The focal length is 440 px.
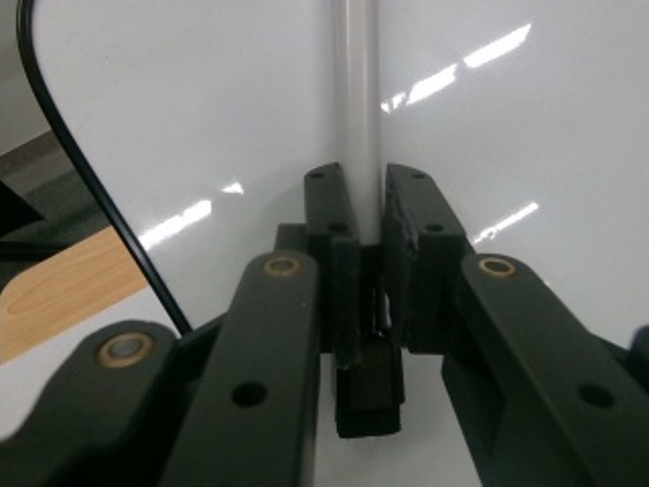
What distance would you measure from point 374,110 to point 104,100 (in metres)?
0.063

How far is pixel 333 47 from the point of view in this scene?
0.352 ft

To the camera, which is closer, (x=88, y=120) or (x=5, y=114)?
(x=88, y=120)

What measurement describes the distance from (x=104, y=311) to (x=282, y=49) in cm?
29.0

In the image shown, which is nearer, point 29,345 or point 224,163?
point 224,163

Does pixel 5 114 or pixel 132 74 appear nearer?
pixel 132 74

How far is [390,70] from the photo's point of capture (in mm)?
113

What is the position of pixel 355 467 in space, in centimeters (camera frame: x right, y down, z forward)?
(0.9, 6.2, 12.0)

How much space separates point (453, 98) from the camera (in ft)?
0.378

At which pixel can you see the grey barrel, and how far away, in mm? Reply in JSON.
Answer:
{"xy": [357, 104], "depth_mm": 100}

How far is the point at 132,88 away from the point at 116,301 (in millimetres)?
288

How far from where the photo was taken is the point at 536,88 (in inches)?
4.65

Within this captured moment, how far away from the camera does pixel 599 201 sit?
0.400 feet

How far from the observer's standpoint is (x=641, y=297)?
125 mm

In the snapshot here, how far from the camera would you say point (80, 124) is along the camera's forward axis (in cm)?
10.3

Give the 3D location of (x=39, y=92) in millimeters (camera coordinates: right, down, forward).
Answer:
(-65, -35, 101)

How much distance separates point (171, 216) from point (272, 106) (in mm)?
36

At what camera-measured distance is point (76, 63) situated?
0.102m
